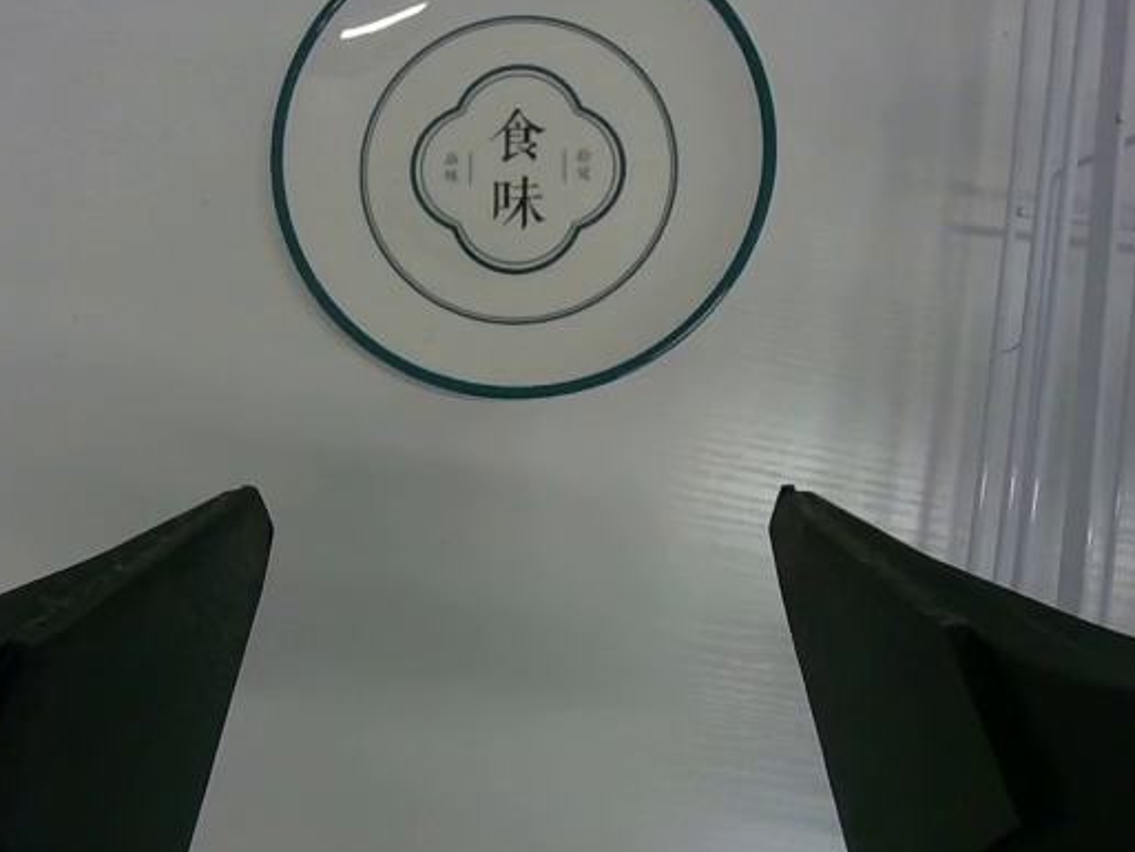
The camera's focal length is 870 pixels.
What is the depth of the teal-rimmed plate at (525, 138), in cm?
32.8
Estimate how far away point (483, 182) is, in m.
0.325
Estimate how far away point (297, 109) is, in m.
0.332
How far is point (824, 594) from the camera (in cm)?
12.5
